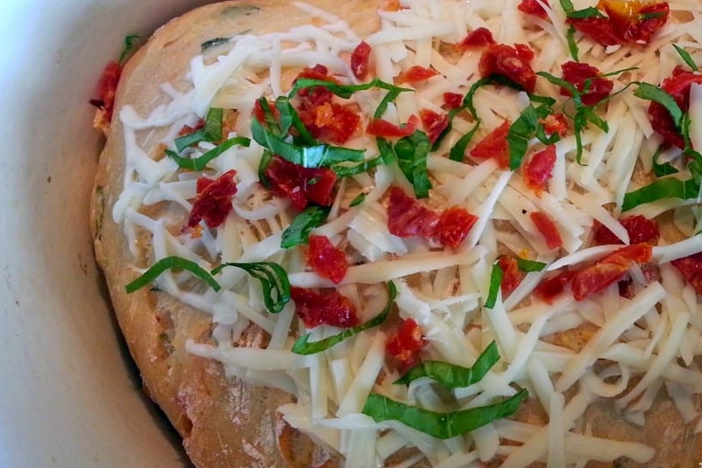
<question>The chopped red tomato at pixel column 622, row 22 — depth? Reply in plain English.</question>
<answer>From the lens, the chopped red tomato at pixel column 622, row 22 is about 10.9 inches away.</answer>
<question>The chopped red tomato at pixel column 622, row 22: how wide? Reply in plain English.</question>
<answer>Side to side, the width of the chopped red tomato at pixel column 622, row 22 is about 0.5 inches.</answer>
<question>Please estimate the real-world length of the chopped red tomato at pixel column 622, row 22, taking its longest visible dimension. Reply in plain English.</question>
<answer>The object referred to as the chopped red tomato at pixel column 622, row 22 is roughly 1.0 inches long.</answer>
